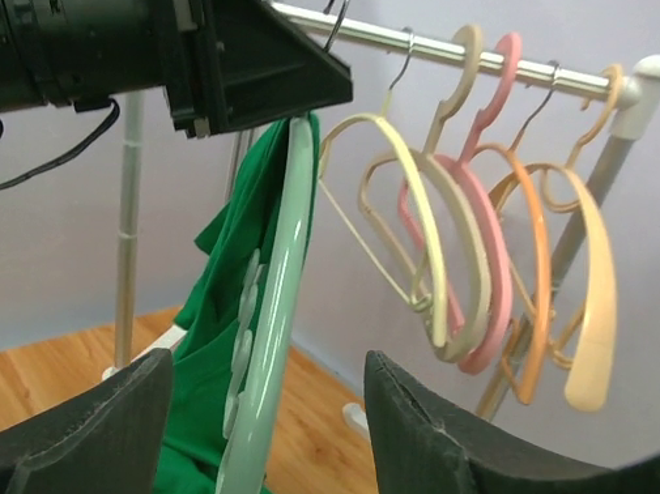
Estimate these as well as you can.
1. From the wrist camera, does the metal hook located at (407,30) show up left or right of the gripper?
Looks like right.
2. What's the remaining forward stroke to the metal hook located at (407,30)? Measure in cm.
About 39.1 centimetres.
